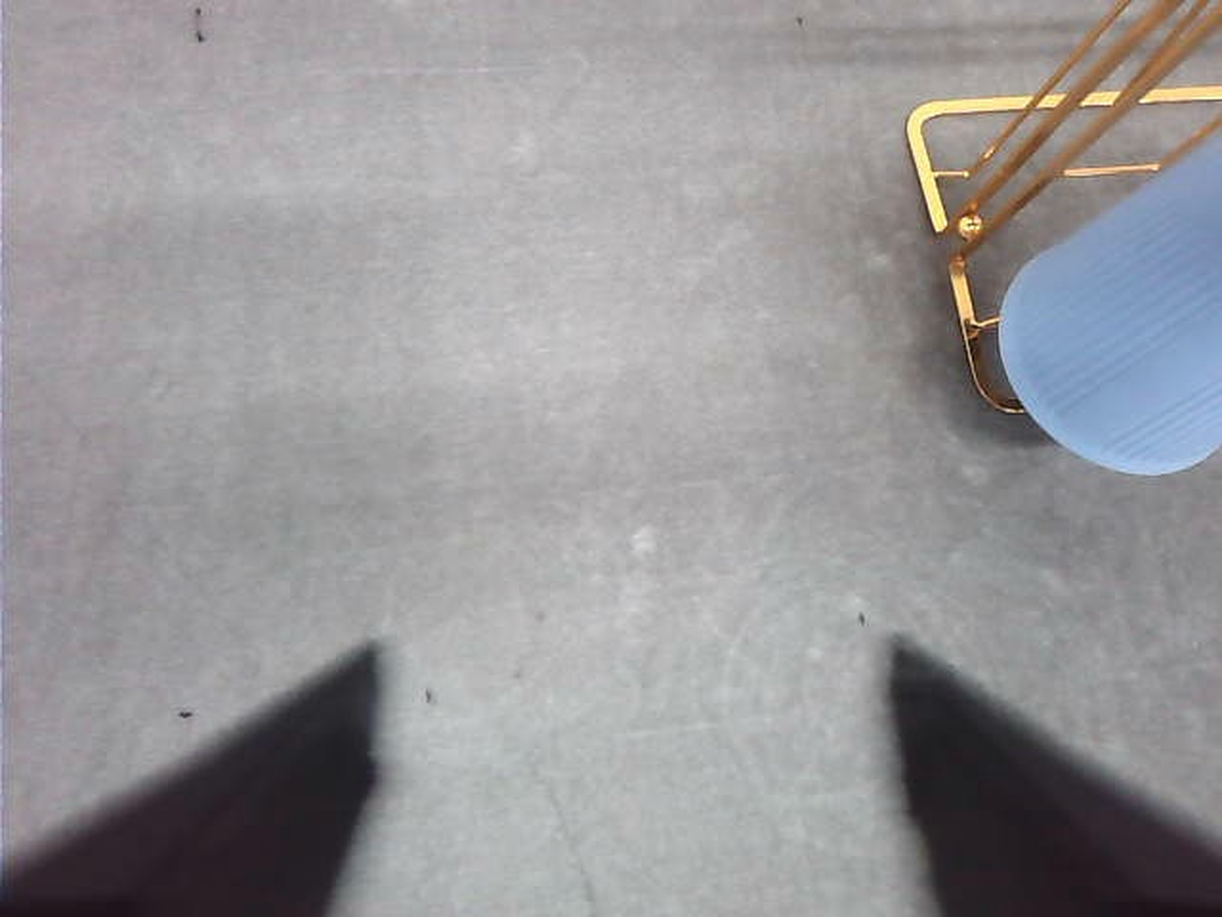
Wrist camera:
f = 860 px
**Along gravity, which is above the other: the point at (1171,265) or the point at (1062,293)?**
The point at (1171,265)

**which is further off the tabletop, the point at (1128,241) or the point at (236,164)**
The point at (1128,241)

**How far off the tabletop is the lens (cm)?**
Approximately 29.4 cm

